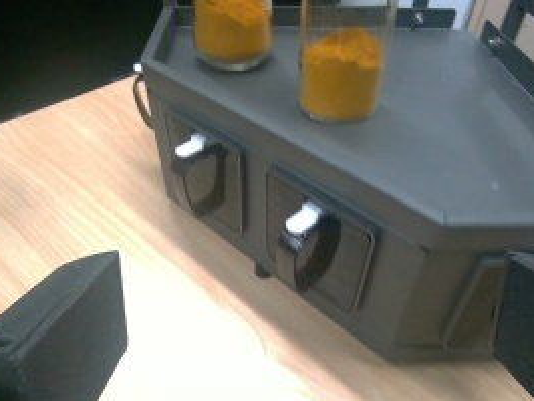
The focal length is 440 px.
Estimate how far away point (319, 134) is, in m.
0.30
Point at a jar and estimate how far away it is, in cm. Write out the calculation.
Position in the image: (232, 31)
Opposite edges: (194, 35), (271, 35)
Size in the image = 271 - 194 = 77 px
Real size ≈ 6.1 cm
Depth = focal length × real size / size in the image = 440 × 6.1 / 77 = 34.9 cm
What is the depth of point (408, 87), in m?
0.34
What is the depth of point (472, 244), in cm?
22.0
